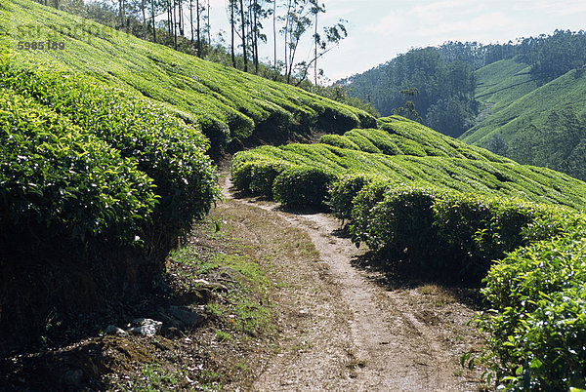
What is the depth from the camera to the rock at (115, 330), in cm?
466.8
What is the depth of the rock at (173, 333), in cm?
516.8
